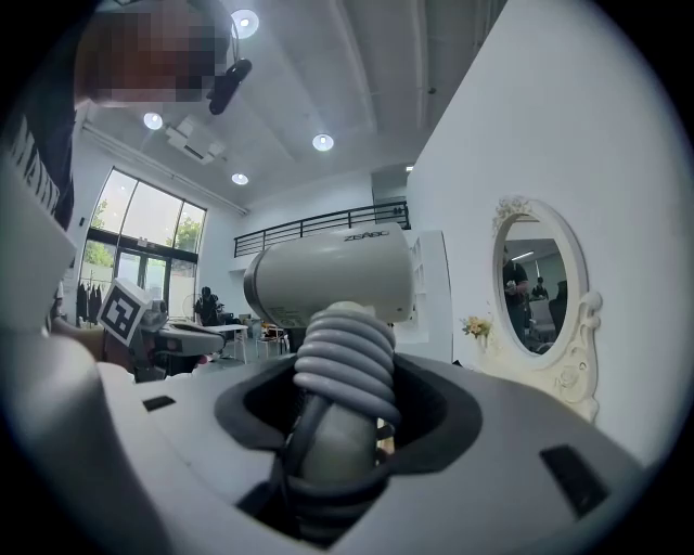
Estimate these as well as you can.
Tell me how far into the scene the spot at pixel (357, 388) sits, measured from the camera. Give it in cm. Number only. 7.0
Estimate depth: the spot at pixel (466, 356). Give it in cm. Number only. 102.5
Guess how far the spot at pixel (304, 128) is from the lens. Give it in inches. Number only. 137.6
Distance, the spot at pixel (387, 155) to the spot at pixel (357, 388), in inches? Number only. 218.2
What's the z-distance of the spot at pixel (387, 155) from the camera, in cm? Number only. 411.1
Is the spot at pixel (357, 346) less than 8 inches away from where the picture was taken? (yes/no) yes
